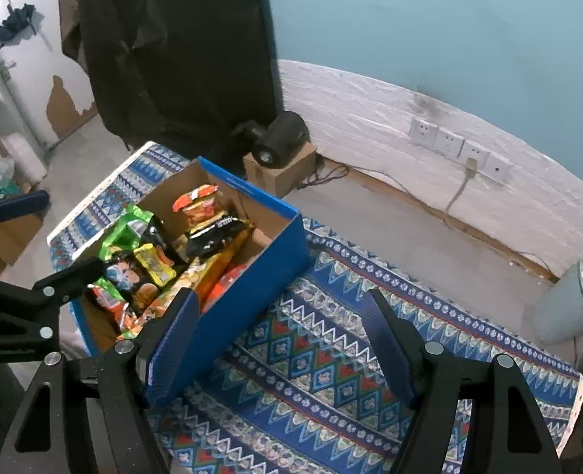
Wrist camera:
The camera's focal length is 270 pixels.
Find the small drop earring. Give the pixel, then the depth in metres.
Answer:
Small drop earring not visible
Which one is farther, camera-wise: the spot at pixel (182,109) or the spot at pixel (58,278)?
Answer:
The spot at pixel (182,109)
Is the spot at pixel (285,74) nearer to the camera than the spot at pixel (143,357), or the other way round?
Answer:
The spot at pixel (143,357)
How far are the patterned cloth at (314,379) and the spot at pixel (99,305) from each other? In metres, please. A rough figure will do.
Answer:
About 0.33m
